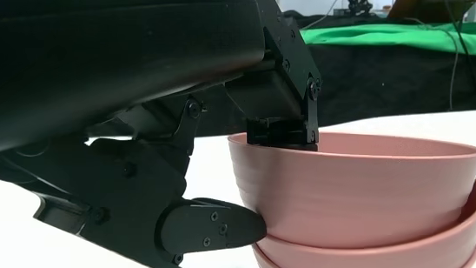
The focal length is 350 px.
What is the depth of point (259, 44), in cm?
9.1
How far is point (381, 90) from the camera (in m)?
0.792
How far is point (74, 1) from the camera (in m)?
0.056
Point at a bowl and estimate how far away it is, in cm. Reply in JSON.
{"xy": [367, 190], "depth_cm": 12.0}
